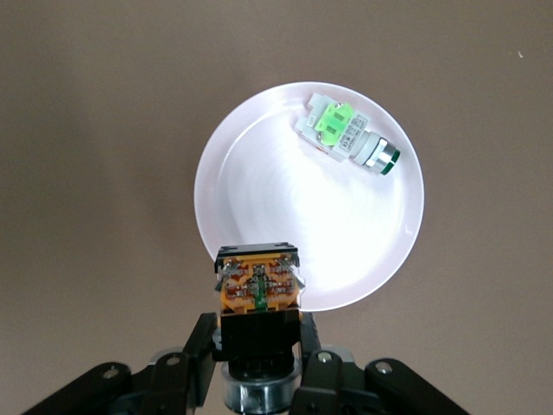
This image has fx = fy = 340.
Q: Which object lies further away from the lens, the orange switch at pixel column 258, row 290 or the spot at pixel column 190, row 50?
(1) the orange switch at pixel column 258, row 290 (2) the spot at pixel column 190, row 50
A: 2
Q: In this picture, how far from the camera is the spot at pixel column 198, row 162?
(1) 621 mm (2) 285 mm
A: 2
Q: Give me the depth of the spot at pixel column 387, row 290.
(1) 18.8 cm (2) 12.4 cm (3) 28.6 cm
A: 3
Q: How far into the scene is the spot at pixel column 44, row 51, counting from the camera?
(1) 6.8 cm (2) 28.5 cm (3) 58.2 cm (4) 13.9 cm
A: 2
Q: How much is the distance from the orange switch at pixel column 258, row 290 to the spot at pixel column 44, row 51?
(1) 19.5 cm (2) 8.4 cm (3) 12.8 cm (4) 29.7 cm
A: 4
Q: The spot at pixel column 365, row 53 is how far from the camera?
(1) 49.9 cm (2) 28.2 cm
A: 2
